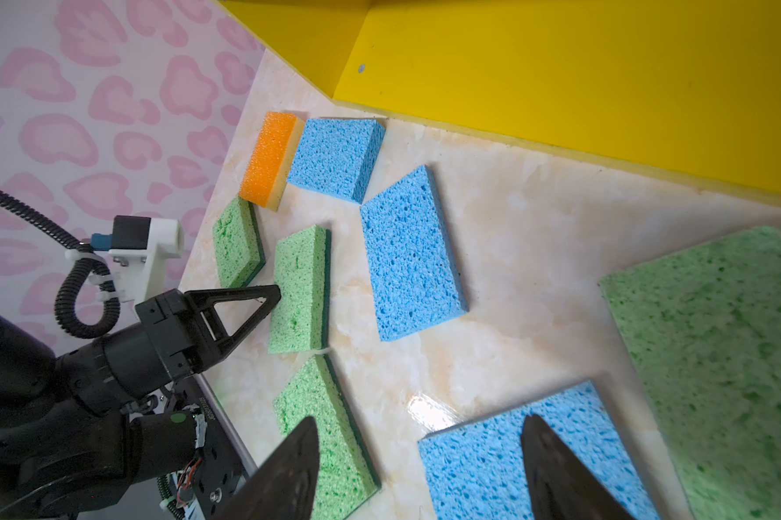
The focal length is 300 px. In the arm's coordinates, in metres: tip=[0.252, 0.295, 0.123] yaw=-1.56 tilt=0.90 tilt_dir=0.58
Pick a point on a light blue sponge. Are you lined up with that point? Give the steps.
Light blue sponge: at (479, 473)
Going straight down, the gripper lands at: (516, 389)
Offset right in the image ~ -0.021 m
Offset up in the image ~ -0.044 m
Image right, in the arm's axes = (cos(yaw), sin(yaw)) = (cos(-1.56), sin(-1.56)) = (0.011, -1.000)
Image up, in the arm's axes = (-sin(yaw), cos(yaw)) = (1.000, 0.011)
Move = offset right * image right + offset up * image up = -0.021 * (0.011, -1.000) + (-0.044) * (1.000, 0.011) = (-0.044, 0.021) m
Target = tip + move = (0.252, 0.295) + (-0.044, 0.021) = (0.208, 0.316) m
Length of the move = sqrt((-0.044)**2 + 0.021**2) = 0.049 m
Lined up (within 0.02 m)? 0.049 >= 0.02, so no
